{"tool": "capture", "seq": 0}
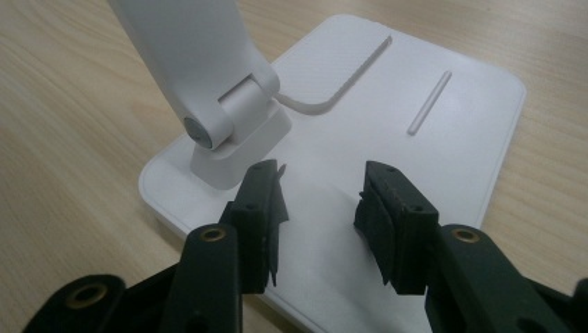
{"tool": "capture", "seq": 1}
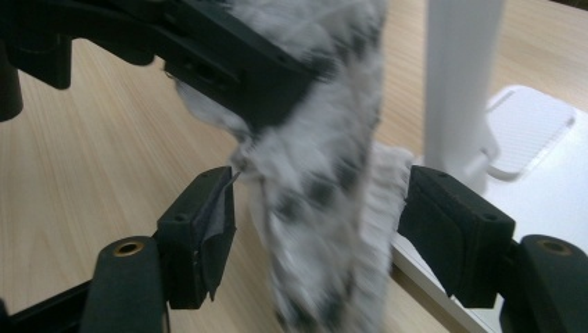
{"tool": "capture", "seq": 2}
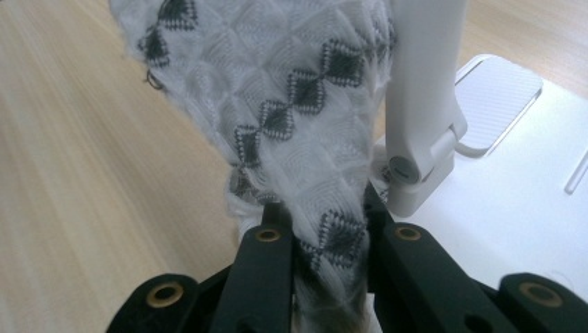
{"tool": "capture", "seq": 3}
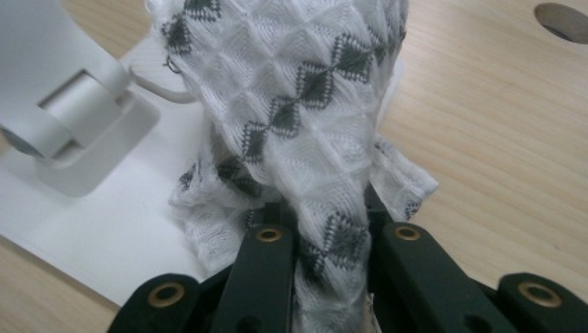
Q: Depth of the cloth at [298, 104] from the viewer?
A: The cloth at [298, 104] appears at a camera distance of 7.4 cm.
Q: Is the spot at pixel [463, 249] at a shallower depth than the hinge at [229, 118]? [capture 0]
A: Yep.
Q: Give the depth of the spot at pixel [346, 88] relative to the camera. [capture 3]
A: Measured from the camera, the spot at pixel [346, 88] is 7.2 cm away.
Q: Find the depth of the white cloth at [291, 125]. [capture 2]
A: The depth at the white cloth at [291, 125] is 7.3 cm.
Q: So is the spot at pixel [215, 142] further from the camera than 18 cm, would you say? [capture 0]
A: Nope.
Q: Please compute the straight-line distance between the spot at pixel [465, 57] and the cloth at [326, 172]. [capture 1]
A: In the real scene, the spot at pixel [465, 57] and the cloth at [326, 172] are separated by 6.7 cm, point to point.
